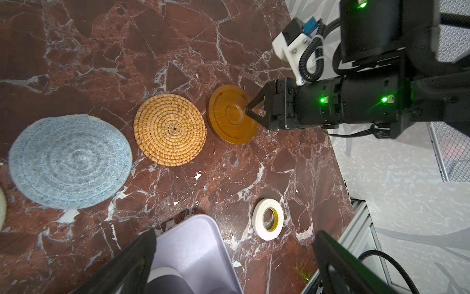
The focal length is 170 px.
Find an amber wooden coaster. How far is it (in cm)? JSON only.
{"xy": [232, 126], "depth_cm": 31.0}
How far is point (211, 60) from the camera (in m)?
0.32
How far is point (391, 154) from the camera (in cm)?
45.0
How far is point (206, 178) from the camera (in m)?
0.28
